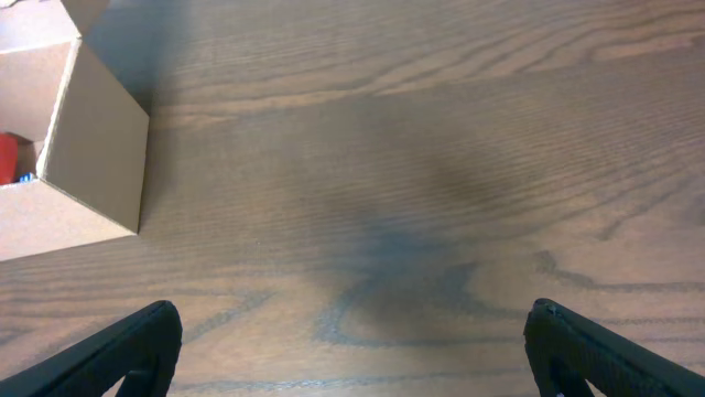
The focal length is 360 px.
Relative to my fingers, the box at (77, 120) is on my left.
The forward distance from the fingertips along the tool axis to the box at (77, 120) is 18.6cm.
